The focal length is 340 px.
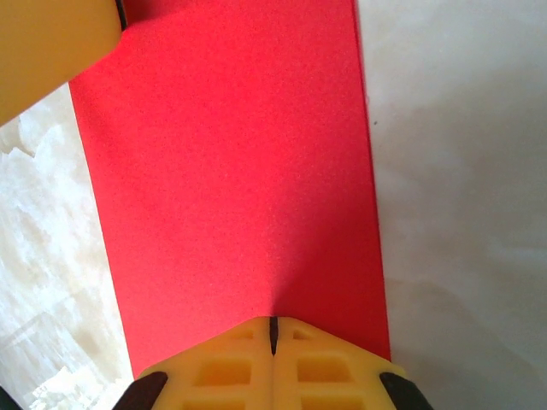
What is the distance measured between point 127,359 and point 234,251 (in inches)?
4.05

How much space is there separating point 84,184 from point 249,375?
0.101 meters

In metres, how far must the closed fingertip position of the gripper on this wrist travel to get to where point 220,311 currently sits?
0.021

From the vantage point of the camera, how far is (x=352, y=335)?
7.9cm

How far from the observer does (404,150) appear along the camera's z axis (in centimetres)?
6.1

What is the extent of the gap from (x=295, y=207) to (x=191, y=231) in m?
0.038

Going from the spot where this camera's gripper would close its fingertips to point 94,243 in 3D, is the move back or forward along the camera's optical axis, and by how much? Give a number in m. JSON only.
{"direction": "forward", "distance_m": 0.044}

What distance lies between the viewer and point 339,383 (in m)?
0.061

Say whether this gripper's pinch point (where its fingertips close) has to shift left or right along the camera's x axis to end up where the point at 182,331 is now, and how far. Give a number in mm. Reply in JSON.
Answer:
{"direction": "left", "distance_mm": 33}

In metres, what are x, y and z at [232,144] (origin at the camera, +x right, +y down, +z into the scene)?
(-0.010, -0.016, 0.082)

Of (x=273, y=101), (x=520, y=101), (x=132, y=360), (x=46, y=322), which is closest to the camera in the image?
(x=520, y=101)

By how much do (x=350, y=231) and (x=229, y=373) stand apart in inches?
1.60

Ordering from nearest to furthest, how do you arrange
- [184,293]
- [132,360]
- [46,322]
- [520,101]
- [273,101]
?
[520,101], [273,101], [184,293], [132,360], [46,322]

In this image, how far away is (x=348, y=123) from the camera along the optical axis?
2.55 inches

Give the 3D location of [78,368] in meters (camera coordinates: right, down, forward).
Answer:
(-0.116, 0.095, 0.198)

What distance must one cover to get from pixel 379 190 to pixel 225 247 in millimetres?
47

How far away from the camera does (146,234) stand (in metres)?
0.114

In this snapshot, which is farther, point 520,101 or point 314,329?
point 314,329

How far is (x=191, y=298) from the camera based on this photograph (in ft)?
0.362

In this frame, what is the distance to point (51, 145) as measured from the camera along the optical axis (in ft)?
0.434

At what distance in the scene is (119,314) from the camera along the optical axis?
0.477ft

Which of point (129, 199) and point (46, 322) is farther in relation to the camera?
point (46, 322)

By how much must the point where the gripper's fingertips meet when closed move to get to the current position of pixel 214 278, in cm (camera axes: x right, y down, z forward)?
(-1.9, -1.4, 0.8)

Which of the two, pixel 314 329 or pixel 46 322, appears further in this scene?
pixel 46 322

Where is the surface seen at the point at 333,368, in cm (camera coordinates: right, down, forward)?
(1.3, 3.4, 7.2)

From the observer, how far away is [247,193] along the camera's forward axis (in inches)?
3.30

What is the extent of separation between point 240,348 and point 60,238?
0.124 meters
